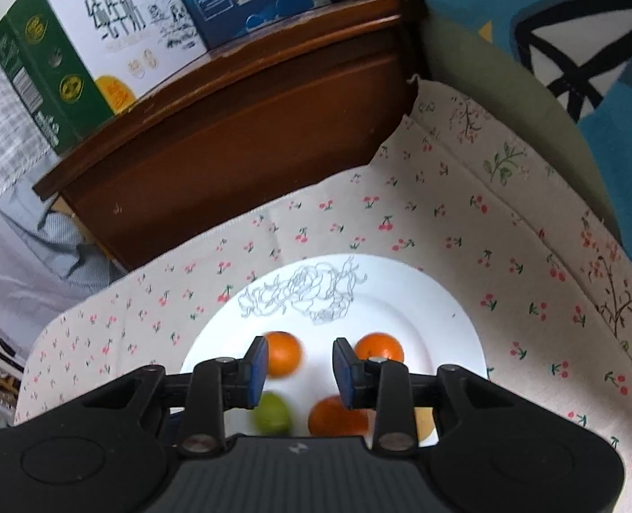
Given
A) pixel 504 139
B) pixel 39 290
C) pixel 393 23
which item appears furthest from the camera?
pixel 39 290

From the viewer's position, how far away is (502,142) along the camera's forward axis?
0.607 ft

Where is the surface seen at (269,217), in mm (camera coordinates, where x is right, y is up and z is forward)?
(-48, 40, 340)

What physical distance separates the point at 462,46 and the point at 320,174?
0.691 feet

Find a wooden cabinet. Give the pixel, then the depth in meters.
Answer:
[234, 135], 0.325 meters

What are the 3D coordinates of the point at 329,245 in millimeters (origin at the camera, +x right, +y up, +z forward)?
(12, 10, 290)

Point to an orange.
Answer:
[282,352]

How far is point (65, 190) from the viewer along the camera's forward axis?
337mm

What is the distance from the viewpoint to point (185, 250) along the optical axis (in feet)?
1.171

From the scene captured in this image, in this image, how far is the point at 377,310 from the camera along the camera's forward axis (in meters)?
0.222

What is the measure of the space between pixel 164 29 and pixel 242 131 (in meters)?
0.256

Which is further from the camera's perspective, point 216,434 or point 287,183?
point 287,183

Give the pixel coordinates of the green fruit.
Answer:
[273,413]

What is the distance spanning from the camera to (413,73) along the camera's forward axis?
0.290m

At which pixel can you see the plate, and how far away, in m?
(436, 310), 0.199 m

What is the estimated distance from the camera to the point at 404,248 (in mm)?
261

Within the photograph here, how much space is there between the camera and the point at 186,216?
0.390m

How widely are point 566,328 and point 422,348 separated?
0.307ft

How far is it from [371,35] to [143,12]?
12.49 inches

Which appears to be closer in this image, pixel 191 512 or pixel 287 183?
pixel 191 512

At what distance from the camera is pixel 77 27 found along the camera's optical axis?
213 mm
